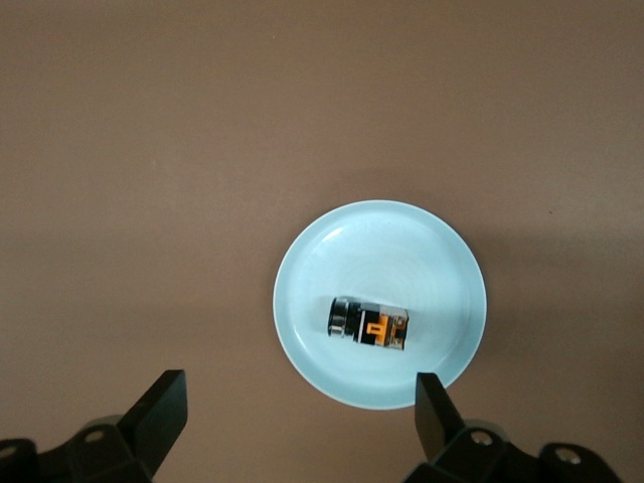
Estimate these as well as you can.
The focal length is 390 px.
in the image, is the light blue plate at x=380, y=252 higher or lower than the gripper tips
Higher
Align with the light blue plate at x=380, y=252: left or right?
Right
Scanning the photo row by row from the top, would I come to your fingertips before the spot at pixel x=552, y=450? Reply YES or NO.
YES
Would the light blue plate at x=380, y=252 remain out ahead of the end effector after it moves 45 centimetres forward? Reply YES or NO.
NO
